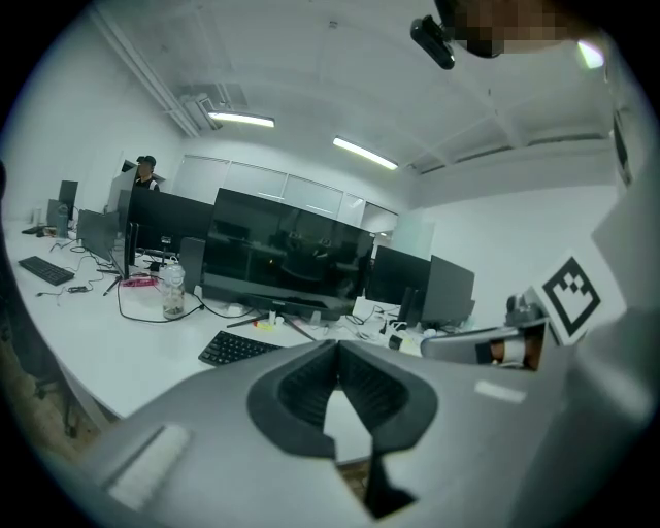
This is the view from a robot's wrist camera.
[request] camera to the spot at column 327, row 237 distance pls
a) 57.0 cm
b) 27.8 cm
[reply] a)
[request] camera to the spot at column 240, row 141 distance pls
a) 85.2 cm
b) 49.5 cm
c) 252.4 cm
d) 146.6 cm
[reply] c)
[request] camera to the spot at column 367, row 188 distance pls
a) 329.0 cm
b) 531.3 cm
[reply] a)
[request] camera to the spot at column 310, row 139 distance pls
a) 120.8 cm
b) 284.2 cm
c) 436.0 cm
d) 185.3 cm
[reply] b)
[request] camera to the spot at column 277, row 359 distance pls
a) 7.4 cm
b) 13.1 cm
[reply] a)
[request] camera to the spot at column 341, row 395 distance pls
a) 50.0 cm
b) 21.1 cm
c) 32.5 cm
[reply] c)
